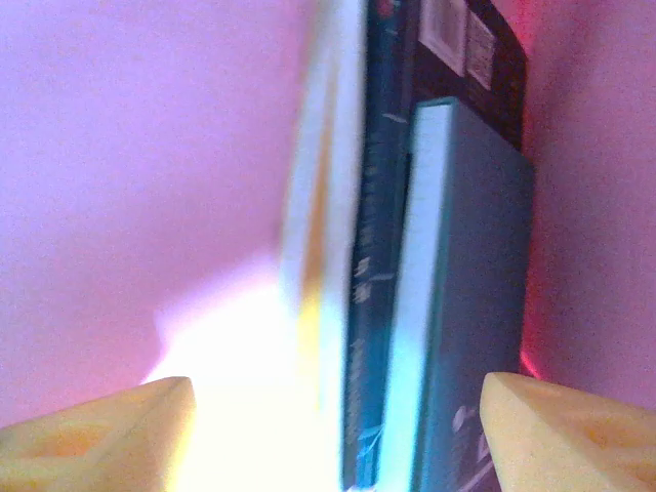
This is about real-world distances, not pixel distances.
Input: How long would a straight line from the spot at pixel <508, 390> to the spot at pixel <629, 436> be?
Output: 2.0 cm.
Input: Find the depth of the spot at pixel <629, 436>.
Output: 6.7 cm.
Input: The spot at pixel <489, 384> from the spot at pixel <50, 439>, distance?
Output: 8.7 cm.
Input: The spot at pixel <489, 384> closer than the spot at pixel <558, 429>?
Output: Nope.
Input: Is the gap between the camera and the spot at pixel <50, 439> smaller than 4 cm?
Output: Nope.
